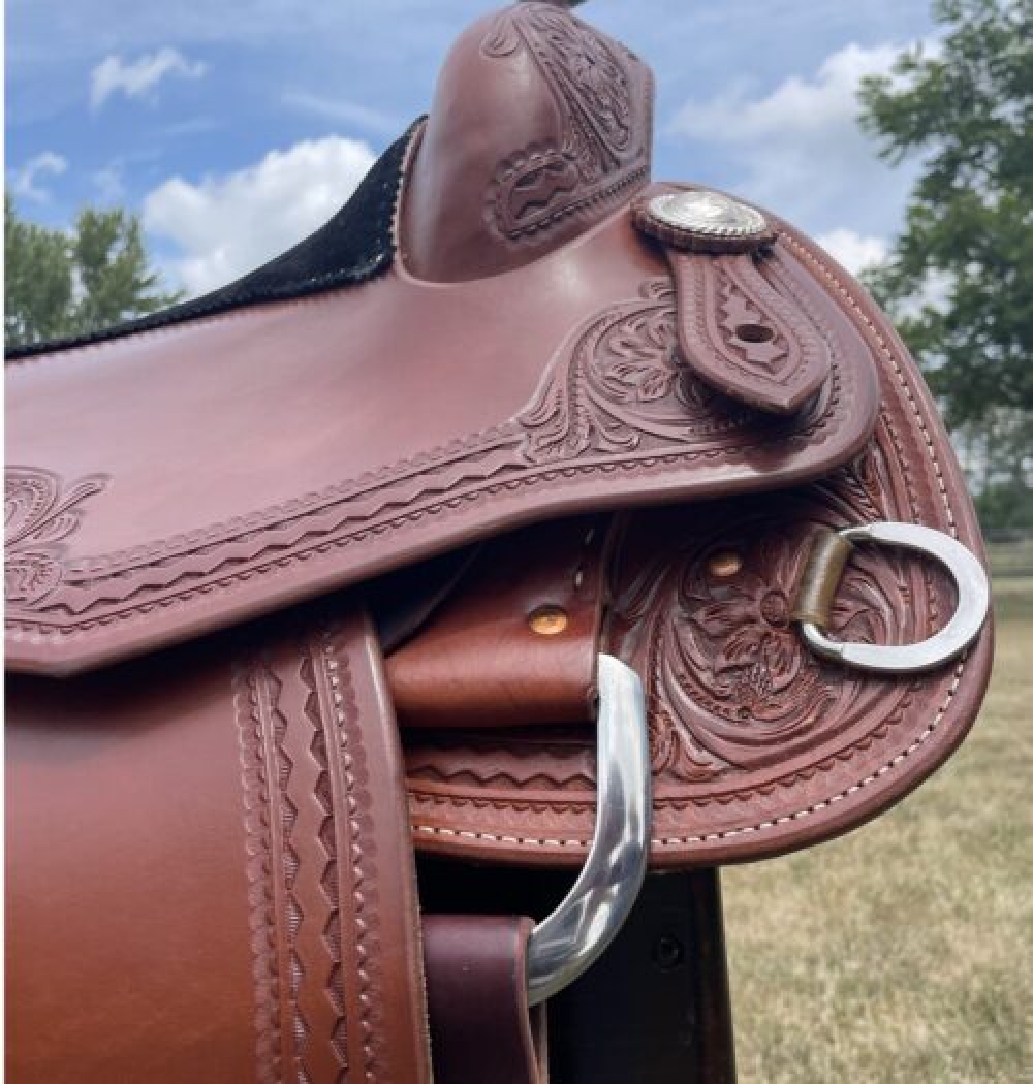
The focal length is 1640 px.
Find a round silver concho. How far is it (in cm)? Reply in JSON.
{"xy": [705, 221], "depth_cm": 50.4}
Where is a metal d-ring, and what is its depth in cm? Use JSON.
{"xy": [610, 841], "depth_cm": 40.1}
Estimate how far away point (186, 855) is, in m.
0.393
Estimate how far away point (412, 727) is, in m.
0.427
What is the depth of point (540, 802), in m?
0.413
